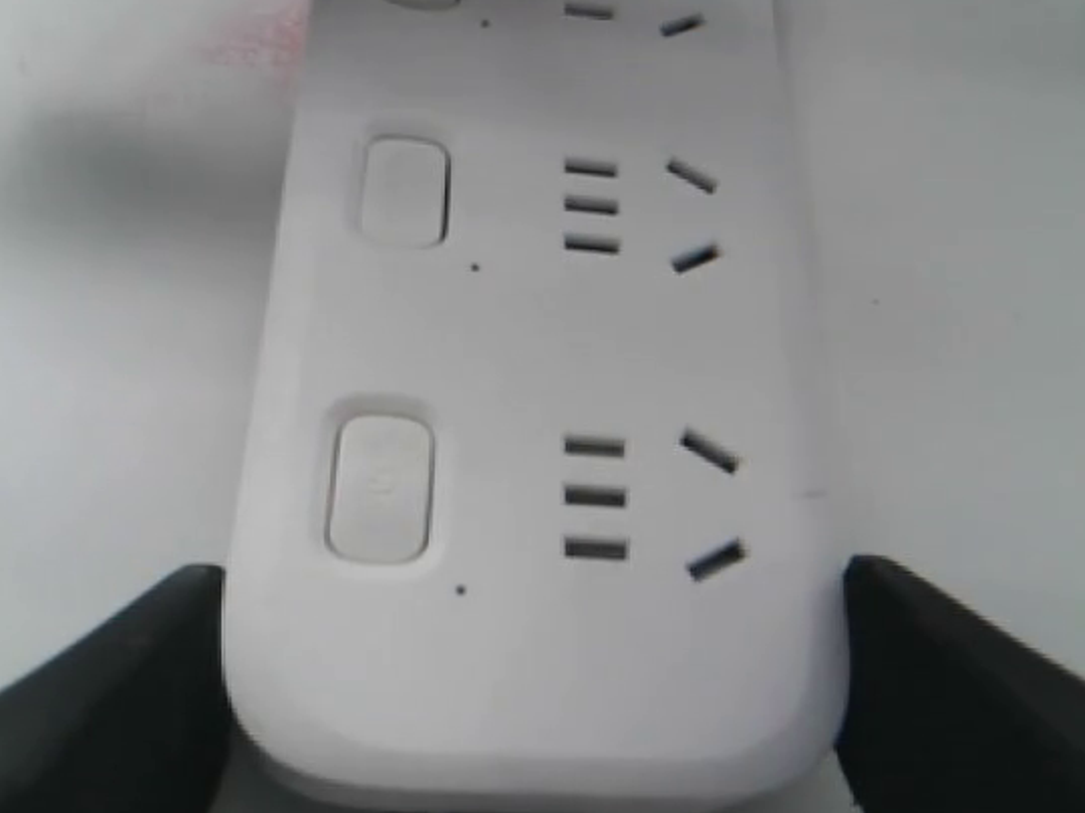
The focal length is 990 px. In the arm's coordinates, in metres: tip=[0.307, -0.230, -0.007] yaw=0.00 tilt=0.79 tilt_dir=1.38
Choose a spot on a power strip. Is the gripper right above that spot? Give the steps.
Power strip: at (538, 566)
Where the gripper would land: (537, 674)
Offset right in the image ≈ -0.005 m
Offset up in the image ≈ 0.008 m
Image right, in the arm's axes = (cos(yaw), sin(yaw)) = (cos(0.00), sin(0.00)) = (1.000, 0.000)
Image up, in the arm's axes = (-sin(yaw), cos(yaw)) = (0.000, 1.000)
Move = offset right × image right + offset up × image up = -0.005 × (1.000, 0.000) + 0.008 × (0.000, 1.000) = (-0.005, 0.008) m
Target = tip + move = (0.307, -0.230) + (-0.005, 0.008) = (0.302, -0.222) m
Distance to move = √((-0.005)² + 0.008²) = 0.009 m
Lined up (within 0.02 m)? 0.009 < 0.02, so yes
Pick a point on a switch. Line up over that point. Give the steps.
Switch: at (377, 526)
Where the gripper would land: (537, 674)
Offset right in the image ≈ -0.021 m
Offset up in the image ≈ 0.011 m
Image right, in the arm's axes = (cos(yaw), sin(yaw)) = (cos(0.00), sin(0.00)) = (1.000, 0.000)
Image up, in the arm's axes = (-sin(yaw), cos(yaw)) = (0.000, 1.000)
Move = offset right × image right + offset up × image up = -0.021 × (1.000, 0.000) + 0.011 × (0.000, 1.000) = (-0.021, 0.011) m
Target = tip + move = (0.307, -0.230) + (-0.021, 0.011) = (0.286, -0.219) m
Distance to move = √((-0.021)² + 0.011²) = 0.024 m
Lined up before moving (within 0.02 m)? 0.024 ≥ 0.02, so no
